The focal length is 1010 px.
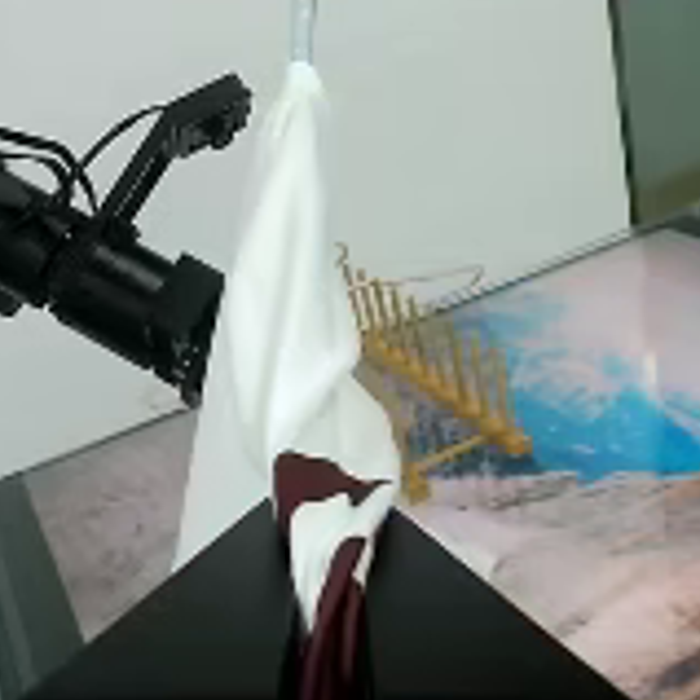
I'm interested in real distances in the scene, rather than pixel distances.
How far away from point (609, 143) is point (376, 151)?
1.059 ft

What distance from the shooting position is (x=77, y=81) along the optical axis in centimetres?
95.9

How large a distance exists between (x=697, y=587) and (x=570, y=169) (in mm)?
697

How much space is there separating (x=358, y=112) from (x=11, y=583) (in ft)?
2.042

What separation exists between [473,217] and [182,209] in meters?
0.377

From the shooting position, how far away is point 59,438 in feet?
3.568

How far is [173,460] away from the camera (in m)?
1.017

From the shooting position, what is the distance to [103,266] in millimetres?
569

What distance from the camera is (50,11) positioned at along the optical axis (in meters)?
0.931

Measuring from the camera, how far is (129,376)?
1103 millimetres

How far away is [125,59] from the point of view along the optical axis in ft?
3.188

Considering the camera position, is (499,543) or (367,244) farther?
(367,244)

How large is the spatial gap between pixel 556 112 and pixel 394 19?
24.7cm

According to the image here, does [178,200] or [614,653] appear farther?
[178,200]

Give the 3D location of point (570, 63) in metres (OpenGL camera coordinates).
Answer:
(0.260, 0.338, -1.223)

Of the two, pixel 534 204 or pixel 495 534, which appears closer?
pixel 495 534

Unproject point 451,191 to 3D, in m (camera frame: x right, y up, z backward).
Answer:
(0.121, 0.189, -1.220)

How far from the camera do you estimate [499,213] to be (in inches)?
49.59

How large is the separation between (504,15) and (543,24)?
0.055 metres

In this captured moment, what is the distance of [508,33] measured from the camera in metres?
1.176

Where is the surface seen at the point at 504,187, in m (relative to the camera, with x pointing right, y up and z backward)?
(0.188, 0.199, -1.249)
